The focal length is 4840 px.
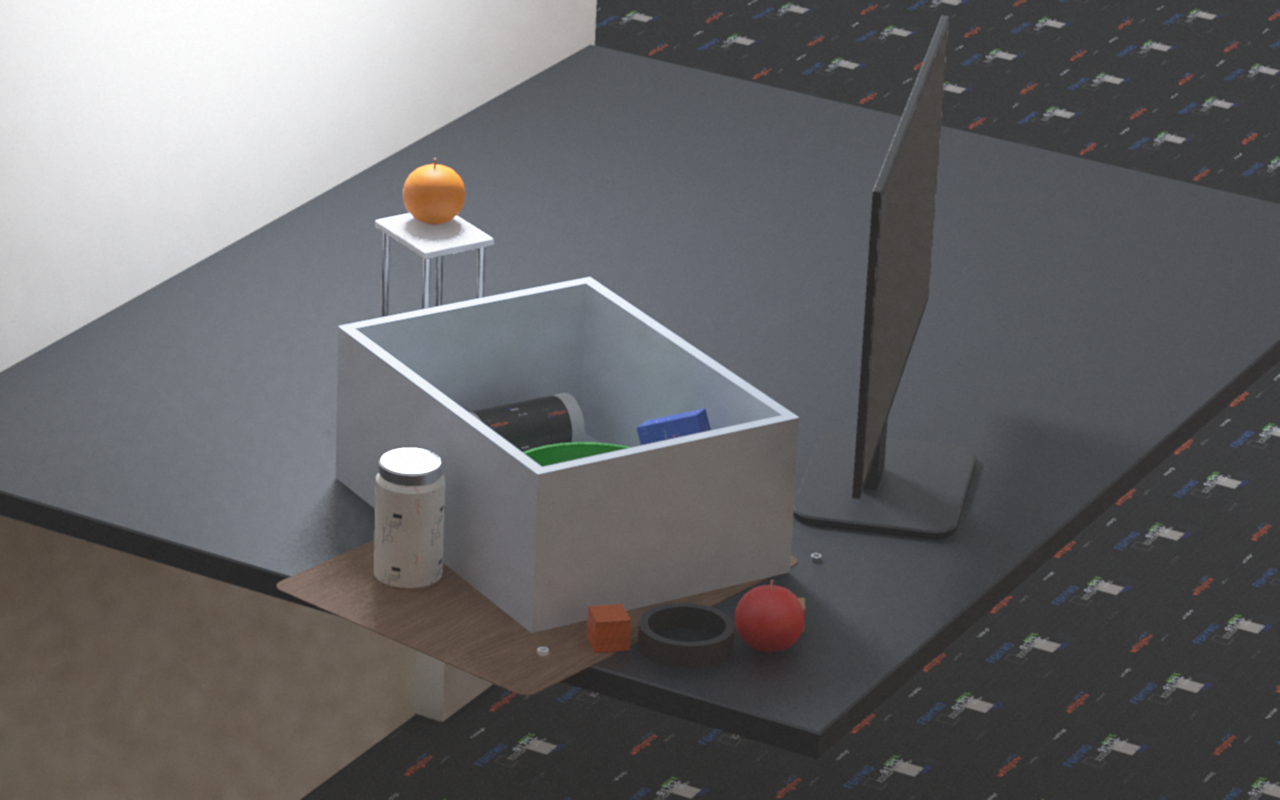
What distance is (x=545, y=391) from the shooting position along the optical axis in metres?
5.096

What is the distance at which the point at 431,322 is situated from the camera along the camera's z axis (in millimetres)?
4984

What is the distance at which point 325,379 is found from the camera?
5.237m

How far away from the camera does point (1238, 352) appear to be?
5415mm

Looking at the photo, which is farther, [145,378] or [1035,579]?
[1035,579]

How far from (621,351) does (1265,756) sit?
1.563m

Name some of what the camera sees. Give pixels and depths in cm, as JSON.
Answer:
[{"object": "monitor", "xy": [895, 306], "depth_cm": 488.6}, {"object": "cube", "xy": [608, 628], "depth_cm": 465.7}]

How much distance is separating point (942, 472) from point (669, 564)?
42.5cm

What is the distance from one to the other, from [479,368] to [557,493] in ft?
1.361

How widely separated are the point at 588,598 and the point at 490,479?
150 millimetres

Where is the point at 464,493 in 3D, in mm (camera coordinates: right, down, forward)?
(-173, 92, 4767)

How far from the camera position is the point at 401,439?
15.954 feet

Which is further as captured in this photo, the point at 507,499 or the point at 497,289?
the point at 497,289

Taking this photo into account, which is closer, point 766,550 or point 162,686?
point 766,550

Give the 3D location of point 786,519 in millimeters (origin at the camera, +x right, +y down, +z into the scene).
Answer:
(146, 119, 4820)

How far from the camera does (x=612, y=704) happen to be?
6.310 m

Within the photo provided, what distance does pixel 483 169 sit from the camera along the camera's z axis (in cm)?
582.9

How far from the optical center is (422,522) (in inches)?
186.58
